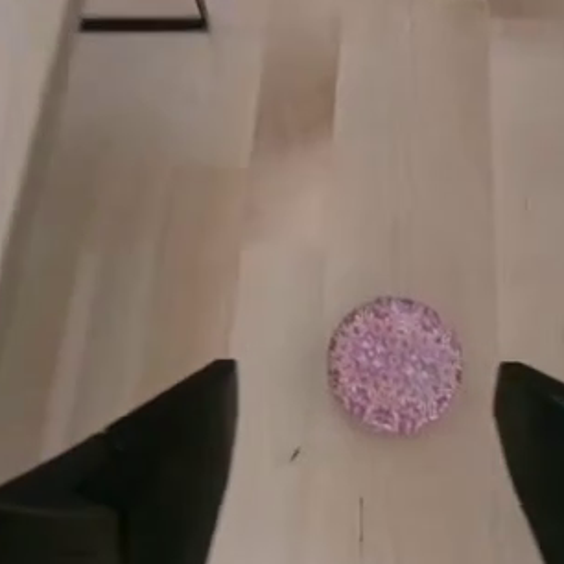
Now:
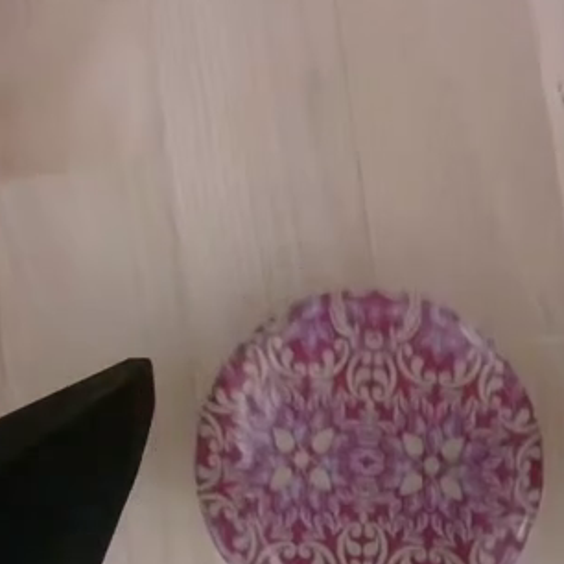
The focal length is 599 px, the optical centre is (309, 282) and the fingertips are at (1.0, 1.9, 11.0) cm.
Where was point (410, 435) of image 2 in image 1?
[412, 354]
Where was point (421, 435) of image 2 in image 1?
[416, 354]
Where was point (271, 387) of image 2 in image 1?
[364, 325]
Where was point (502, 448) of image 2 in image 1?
[447, 363]
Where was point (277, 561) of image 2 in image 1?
[354, 388]
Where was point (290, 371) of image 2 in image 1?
[372, 320]
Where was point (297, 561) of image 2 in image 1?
[362, 390]
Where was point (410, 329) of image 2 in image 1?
[418, 314]
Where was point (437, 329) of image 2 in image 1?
[429, 316]
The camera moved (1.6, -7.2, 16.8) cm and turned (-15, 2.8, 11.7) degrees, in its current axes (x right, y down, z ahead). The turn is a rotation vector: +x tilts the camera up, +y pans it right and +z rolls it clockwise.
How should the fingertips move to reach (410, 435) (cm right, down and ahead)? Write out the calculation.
In image 1: (412, 354)
Lens distortion: small
Corrected for the turn = (412, 354) rotated by (15, -2.8, -11.7) degrees = (379, 178)
Disparity in y = 178 - 435 = -257 px
Pixels from centre = 178 - 282 = -104 px
Depth = (focal length * move down - pixels from centre * move ahead) / disparity = (599 * (-7.2) - (-104) * 16.8) / (-257) = (-4312.8 - (-1747.2)) / (-257) = -2565.6 / (-257) = 10.0 cm
Right of the camera = (x - centre x) * depth / focal length = (410 - 309) * 10.0 / 599 = 1.7 cm
Down from the camera = (y - centre y) * depth / focal length = (435 - 282) * 10.0 / 599 = 2.6 cm
From the fingertips = (right, down, depth) - fingertips = (1.7, 2.6, 10.0) - (1.0, 1.9, 11.0) = (0.7, 0.7, -1.0) cm
Is that point where the fingertips would close? yes
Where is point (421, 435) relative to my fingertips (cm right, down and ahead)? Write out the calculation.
In image 1: (416, 354)
Lens distortion: small
Corrected for the turn = (416, 354) rotated by (15, -2.8, -11.7) degrees = (383, 177)
Disparity in y = 177 - 435 = -258 px
Pixels from centre = 177 - 282 = -105 px
Depth = (focal length * move down - pixels from centre * move ahead) / disparity = (599 * (-7.2) - (-105) * 16.8) / (-258) = (-4312.8 - (-1764)) / (-258) = -2548.8 / (-258) = 9.9 cm
Right of the camera = (x - centre x) * depth / focal length = (421 - 309) * 9.9 / 599 = 1.9 cm
Down from the camera = (y - centre y) * depth / focal length = (435 - 282) * 9.9 / 599 = 2.5 cm
From the fingertips = (right, down, depth) - fingertips = (1.9, 2.5, 9.9) - (1.0, 1.9, 11.0) = (0.9, 0.6, -1.1) cm
Is that point where the fingertips would close? yes
